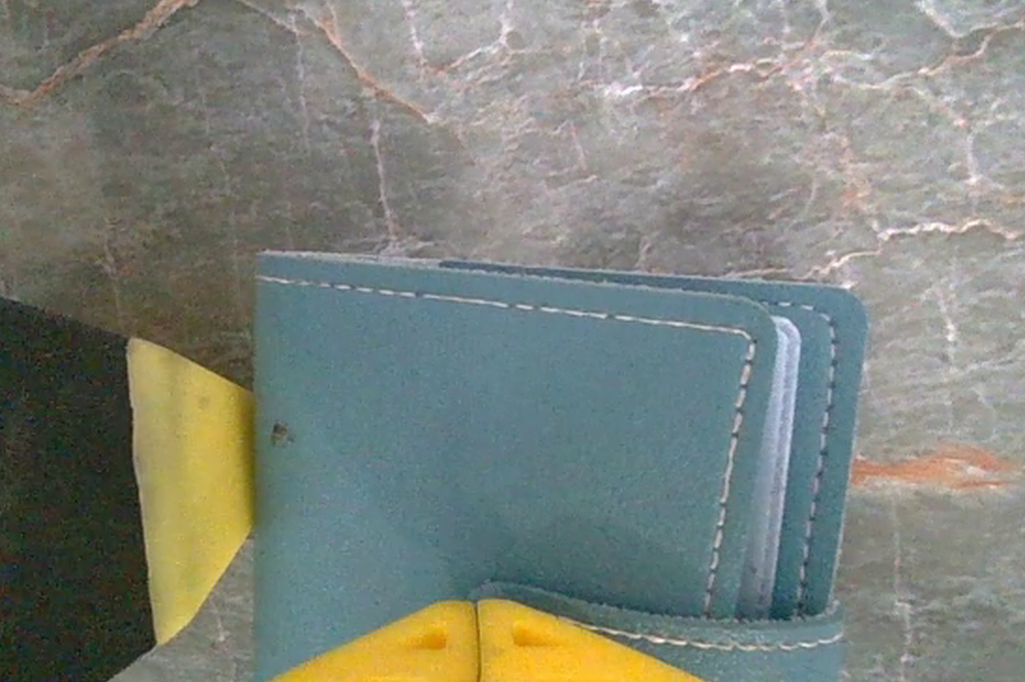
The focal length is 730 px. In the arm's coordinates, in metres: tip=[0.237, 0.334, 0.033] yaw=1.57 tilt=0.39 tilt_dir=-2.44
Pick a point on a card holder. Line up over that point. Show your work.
Card holder: pixel (495, 461)
Spot straight below the gripper: (517, 573)
Error right in the image: about 0.000 m
Error up in the image: about 0.023 m
Image right, in the arm's axes = (cos(yaw), sin(yaw)) = (cos(1.57), sin(1.57)) = (0.001, 1.000)
Image up, in the arm's axes = (-sin(yaw), cos(yaw)) = (-1.000, 0.001)
Move = error right * image right + error up * image up = 0.000 * (0.001, 1.000) + 0.023 * (-1.000, 0.001) = (-0.023, 0.000) m
Goal = tip + move = (0.237, 0.334) + (-0.023, 0.000) = (0.214, 0.334) m
Distance to move = sqrt((-0.023)^2 + 0.000^2) = 0.023 m
Lined up before the move (within 0.02 m)? 0.023 >= 0.02, so no
